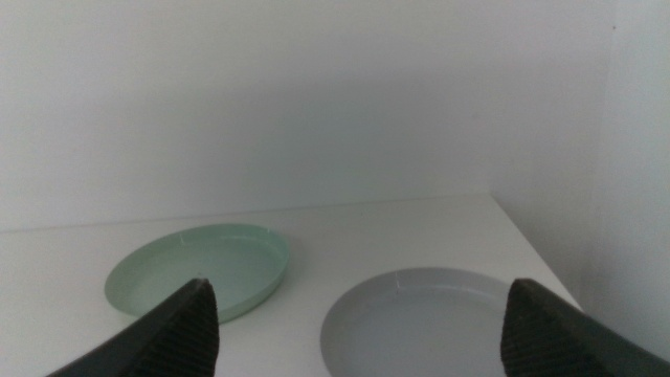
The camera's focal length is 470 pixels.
For alignment with the grey bowl at (x=429, y=320), the direction of travel is right.
Ignoring sideways offset, the grey bowl at (x=429, y=320) is ahead of the fingertips along the tool axis by 0.254 meters.
According to the wrist camera, the grey bowl at (x=429, y=320) sits relative to the claw's center line at 0.180 meters down.
